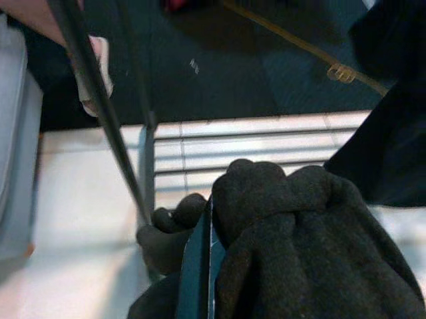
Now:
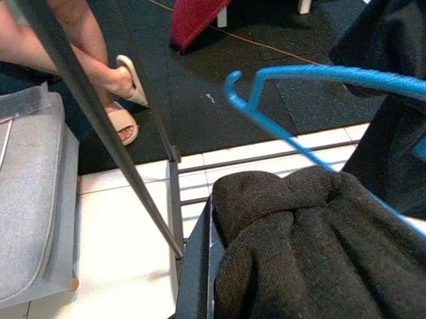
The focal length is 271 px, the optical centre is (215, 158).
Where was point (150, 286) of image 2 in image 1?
[114, 256]
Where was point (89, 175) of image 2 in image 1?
[53, 133]
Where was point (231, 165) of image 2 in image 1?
[210, 138]
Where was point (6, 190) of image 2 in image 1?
out of view
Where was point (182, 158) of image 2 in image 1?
[158, 125]
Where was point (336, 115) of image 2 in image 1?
[318, 100]
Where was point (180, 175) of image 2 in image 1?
[155, 143]
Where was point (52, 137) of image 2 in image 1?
[11, 81]
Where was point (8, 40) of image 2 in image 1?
out of view
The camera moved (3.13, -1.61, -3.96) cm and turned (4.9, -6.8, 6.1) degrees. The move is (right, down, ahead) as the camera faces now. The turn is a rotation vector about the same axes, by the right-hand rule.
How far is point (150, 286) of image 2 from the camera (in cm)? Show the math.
In image 1: (114, 256)
Lens distortion: small
Corrected for the turn = (114, 256) rotated by (-4.9, 6.8, -6.1) degrees = (158, 288)
Disparity in x = 158 − 150 = 8 px, too small to triangulate
Depth ≈ 74.1 cm
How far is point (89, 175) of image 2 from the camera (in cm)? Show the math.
In image 1: (53, 133)
Lens distortion: small
Corrected for the turn = (53, 133) rotated by (-4.9, 6.8, -6.1) degrees = (94, 172)
Disparity in x = 94 − 89 = 5 px, too small to triangulate
Depth ≈ 95.3 cm
